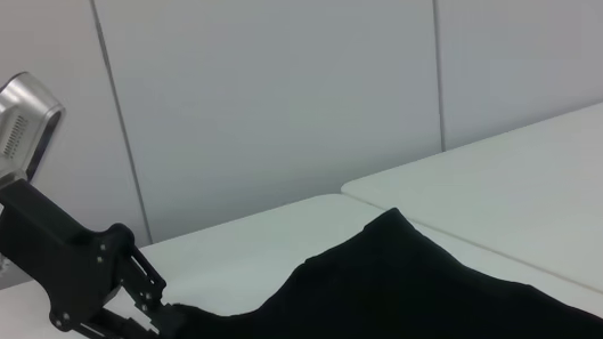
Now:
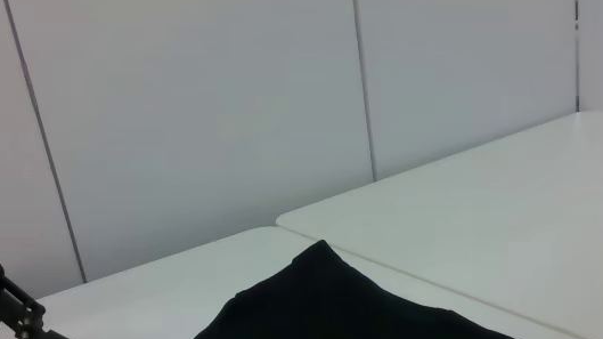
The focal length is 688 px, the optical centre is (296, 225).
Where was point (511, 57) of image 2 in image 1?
[593, 24]
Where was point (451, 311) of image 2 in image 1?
[529, 285]
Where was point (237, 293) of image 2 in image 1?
[307, 259]
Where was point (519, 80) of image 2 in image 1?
[600, 49]
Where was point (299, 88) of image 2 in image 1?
[371, 53]
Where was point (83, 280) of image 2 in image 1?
[150, 239]
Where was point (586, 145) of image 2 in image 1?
out of view
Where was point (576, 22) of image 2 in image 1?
out of view
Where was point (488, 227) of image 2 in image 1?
[566, 201]
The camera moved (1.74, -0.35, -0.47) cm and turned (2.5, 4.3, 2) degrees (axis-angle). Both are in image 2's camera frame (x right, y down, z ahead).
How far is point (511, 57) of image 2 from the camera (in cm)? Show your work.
Match in image 1: (593, 24)
Lens distortion: small
Corrected for the turn = (593, 24) rotated by (-2.5, -4.3, -2) degrees = (524, 52)
Disparity in x = 524 - 511 = 13 px
Pixels from centre = 524 - 296 = 228 px
Depth = (focal length × move right - pixels from centre × move ahead) / disparity = (688 × 1.74 - 228 × (-0.47)) / 13 = (1197.12 - (-107.16)) / 13 = 1304.28 / 13 = 100.3 cm
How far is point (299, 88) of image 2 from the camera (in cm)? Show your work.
Match in image 1: (371, 53)
Lens distortion: small
Corrected for the turn = (371, 53) rotated by (-2.5, -4.3, -2) degrees = (313, 84)
Disparity in x = 313 - 299 = 14 px
Pixels from centre = 313 - 296 = 17 px
Depth = (focal length × move right - pixels from centre × move ahead) / disparity = (688 × 1.74 - 17 × (-0.47)) / 14 = (1197.12 - (-7.99)) / 14 = 1205.11 / 14 = 86.1 cm
